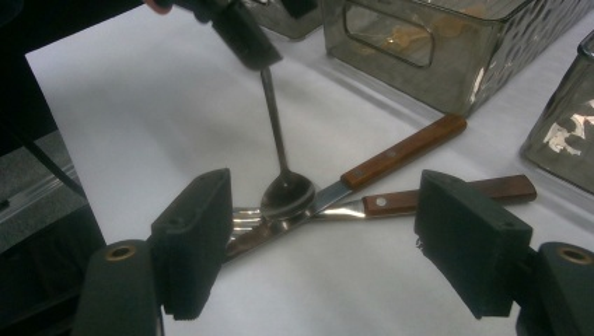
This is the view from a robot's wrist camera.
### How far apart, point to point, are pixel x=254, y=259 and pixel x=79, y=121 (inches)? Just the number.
9.7

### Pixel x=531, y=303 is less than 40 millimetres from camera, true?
nope

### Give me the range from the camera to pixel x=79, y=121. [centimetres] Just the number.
30.1

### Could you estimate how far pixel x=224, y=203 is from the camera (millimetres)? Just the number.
92

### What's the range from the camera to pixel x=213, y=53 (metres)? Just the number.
0.337

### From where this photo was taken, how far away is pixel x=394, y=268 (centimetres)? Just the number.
16.9

